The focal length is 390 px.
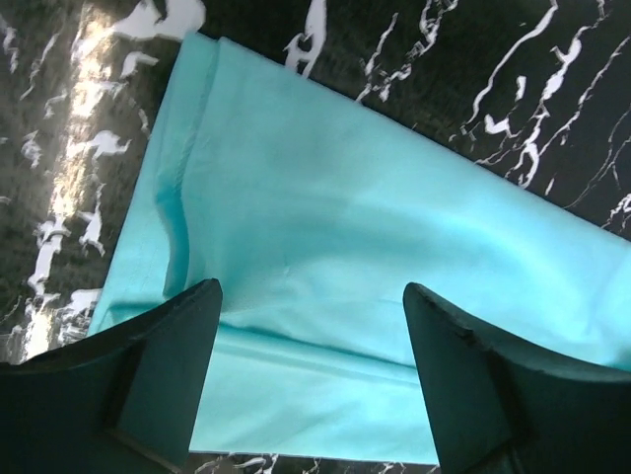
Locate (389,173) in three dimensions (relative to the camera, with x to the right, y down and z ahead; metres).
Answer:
(0.036, -0.033, 0.191)

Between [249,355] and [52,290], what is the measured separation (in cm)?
10.6

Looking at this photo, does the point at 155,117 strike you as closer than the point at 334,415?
Yes

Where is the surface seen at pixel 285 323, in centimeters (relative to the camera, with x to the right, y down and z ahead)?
(-1.8, 4.8, 22.4)

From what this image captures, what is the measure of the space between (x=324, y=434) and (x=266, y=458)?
0.05 metres

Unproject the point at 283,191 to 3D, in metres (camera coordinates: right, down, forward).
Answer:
(-0.016, -0.023, 0.181)

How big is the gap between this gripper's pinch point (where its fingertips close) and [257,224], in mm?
54

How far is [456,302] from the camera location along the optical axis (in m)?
0.25

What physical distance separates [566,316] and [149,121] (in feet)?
1.04

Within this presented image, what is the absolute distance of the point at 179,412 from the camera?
0.359 ft

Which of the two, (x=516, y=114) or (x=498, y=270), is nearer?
(x=516, y=114)

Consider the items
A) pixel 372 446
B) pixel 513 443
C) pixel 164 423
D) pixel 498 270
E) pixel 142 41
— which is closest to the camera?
pixel 513 443

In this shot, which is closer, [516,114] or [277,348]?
[516,114]

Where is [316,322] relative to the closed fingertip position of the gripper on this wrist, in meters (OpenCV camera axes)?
(0.002, 0.030, 0.081)

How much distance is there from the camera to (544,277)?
0.877ft

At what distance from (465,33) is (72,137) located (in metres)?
0.17

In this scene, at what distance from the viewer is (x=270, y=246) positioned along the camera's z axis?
193mm

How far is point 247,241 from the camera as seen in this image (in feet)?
0.62

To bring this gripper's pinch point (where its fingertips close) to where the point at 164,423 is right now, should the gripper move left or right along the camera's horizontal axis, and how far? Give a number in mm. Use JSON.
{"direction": "left", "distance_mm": 38}

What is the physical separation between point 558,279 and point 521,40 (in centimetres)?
17.3

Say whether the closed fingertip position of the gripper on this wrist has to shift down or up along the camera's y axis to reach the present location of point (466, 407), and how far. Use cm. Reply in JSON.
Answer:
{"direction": "down", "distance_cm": 2.0}

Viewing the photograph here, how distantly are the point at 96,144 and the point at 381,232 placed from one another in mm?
140

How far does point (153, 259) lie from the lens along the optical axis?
0.18 meters

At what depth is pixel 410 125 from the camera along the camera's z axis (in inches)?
7.27

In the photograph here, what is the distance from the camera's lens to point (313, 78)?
16.2cm

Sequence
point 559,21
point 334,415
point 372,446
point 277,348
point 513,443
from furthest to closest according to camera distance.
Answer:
point 372,446 → point 334,415 → point 277,348 → point 559,21 → point 513,443

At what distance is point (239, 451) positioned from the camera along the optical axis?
0.26 meters
